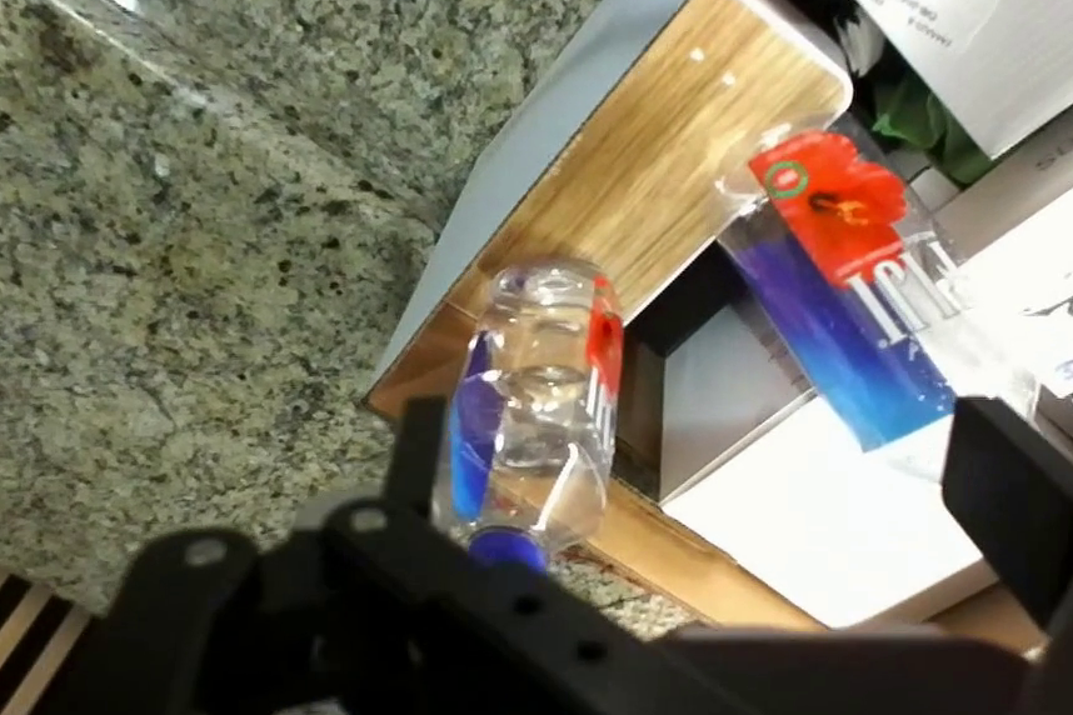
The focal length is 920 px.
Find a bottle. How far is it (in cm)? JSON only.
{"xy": [524, 470], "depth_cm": 34.0}
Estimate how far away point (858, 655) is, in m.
0.09
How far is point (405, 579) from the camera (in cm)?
10.2
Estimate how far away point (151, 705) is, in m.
0.08
